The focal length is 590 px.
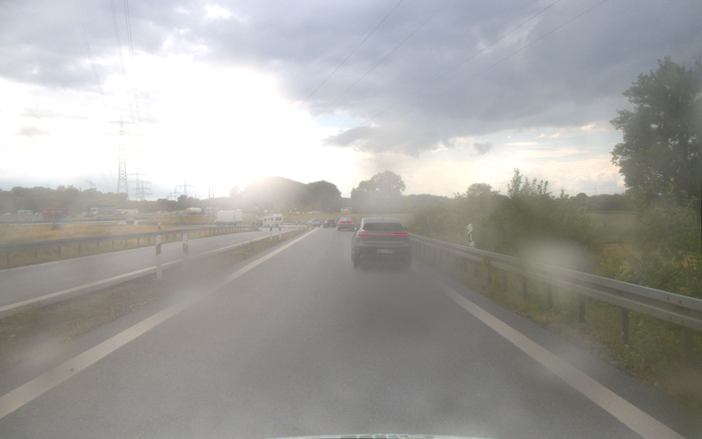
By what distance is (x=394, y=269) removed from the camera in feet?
55.3

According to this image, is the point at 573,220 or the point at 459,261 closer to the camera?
the point at 573,220

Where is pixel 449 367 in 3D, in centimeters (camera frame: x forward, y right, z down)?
(622, 98, 152)

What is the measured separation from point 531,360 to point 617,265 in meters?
7.07

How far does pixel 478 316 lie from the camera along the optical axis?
9.35 meters

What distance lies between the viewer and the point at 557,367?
6112 millimetres

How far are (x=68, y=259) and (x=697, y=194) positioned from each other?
23449 millimetres

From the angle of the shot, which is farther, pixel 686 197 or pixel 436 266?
pixel 436 266

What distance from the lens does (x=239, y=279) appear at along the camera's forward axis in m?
15.0

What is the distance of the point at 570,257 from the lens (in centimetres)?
1570

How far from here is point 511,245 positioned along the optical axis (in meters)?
17.3

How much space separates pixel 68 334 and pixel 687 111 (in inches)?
3338

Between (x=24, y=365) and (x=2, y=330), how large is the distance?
240 cm

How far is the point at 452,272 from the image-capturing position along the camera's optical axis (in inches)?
643

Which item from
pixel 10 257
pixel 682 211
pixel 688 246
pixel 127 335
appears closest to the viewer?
pixel 127 335

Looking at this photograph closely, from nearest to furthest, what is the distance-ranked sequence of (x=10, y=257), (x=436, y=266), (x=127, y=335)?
1. (x=127, y=335)
2. (x=436, y=266)
3. (x=10, y=257)

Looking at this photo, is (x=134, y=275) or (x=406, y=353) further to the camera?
(x=134, y=275)

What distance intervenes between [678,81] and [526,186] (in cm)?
7197

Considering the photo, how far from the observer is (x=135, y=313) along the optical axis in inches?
366

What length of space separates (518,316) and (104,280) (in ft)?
33.3

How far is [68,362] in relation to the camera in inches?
251

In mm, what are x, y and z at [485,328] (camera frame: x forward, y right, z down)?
(8339, 1816, 1514)

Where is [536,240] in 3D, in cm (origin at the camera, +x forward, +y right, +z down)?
(1689, 513, 66)
